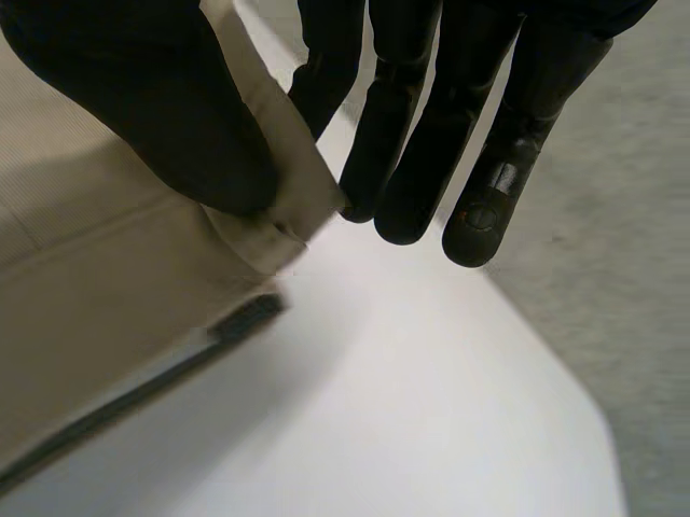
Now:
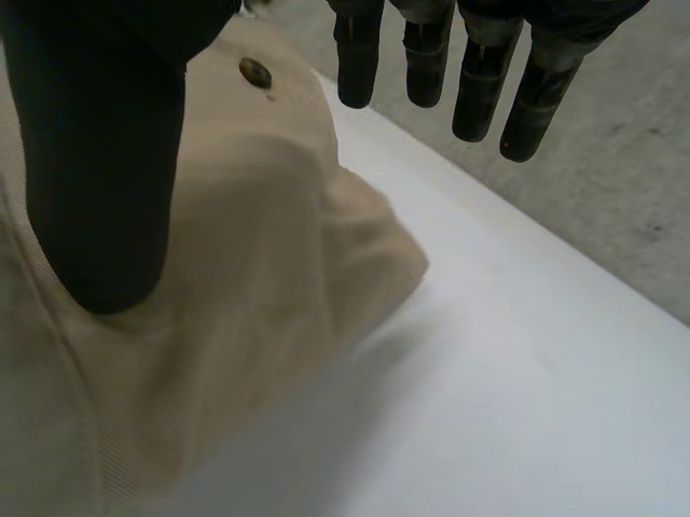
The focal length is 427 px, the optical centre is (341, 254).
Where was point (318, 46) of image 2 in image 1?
out of view
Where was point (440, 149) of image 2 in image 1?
[280, 33]
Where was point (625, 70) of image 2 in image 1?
out of view
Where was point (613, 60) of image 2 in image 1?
out of view
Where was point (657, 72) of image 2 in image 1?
out of view
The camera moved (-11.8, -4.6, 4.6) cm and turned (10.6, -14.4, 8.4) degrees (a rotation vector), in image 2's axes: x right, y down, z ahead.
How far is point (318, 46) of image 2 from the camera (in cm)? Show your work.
Match in image 1: out of view, so can't triangulate
Depth by eye ≈ 77.8 cm
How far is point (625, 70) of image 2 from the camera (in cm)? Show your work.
Match in image 1: out of view, so can't triangulate
Depth by eye ≈ 51.4 cm
